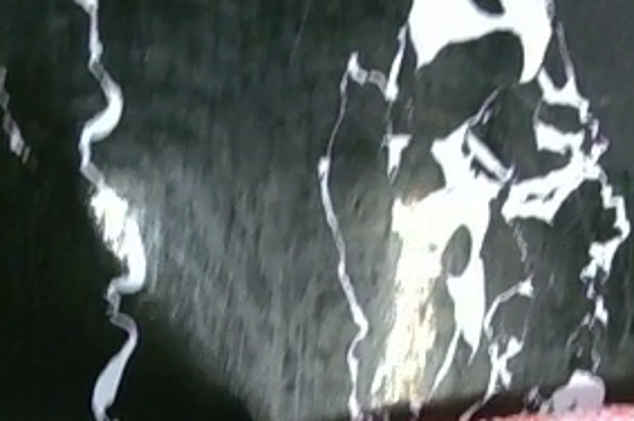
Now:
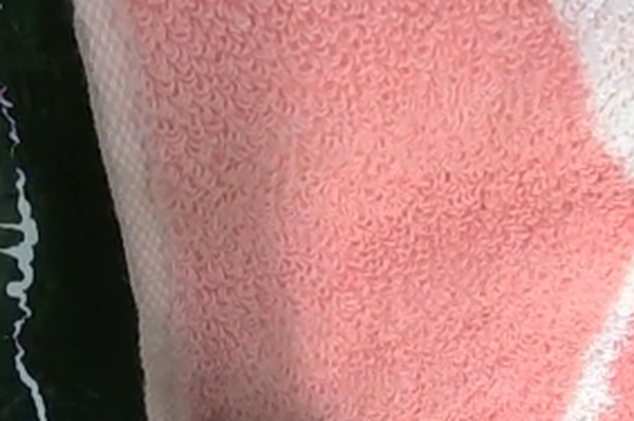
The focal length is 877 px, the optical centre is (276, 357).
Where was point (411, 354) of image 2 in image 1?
out of view
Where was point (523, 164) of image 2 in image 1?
out of view
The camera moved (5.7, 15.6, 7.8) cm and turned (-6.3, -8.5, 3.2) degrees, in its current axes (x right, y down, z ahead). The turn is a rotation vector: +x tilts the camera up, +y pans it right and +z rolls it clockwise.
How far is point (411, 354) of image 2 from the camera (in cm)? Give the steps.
In image 1: out of view, so can't triangulate
Depth: about 14.3 cm
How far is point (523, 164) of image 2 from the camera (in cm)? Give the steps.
In image 1: out of view, so can't triangulate
Depth: about 13.6 cm
